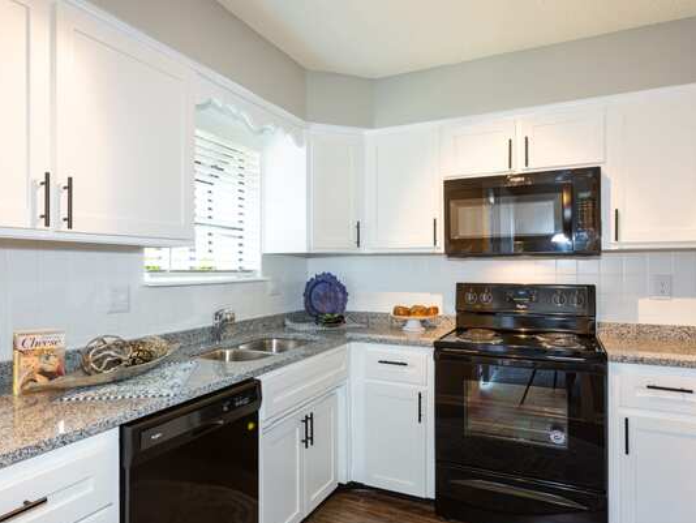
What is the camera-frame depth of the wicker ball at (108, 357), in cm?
161.6
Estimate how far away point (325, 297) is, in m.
3.04
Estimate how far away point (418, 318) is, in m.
2.79
